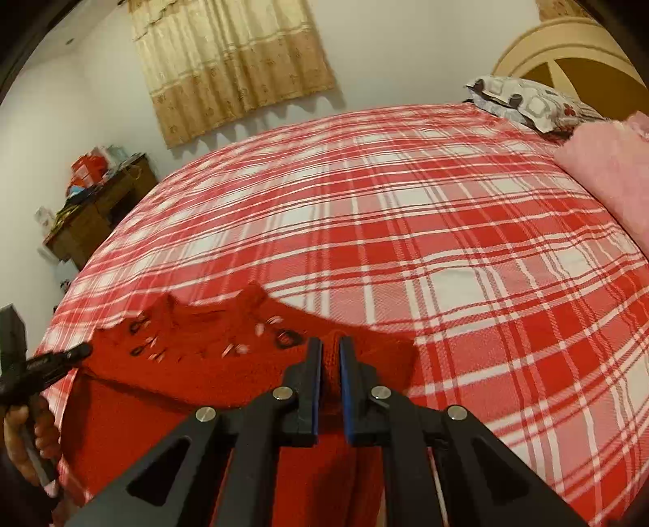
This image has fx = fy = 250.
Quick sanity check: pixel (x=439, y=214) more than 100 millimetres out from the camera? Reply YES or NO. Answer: YES.
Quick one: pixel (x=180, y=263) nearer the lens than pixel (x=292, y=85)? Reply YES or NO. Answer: YES.
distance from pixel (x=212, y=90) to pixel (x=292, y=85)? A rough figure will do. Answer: About 630 millimetres.
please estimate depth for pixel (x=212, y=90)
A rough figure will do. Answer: About 1355 millimetres.
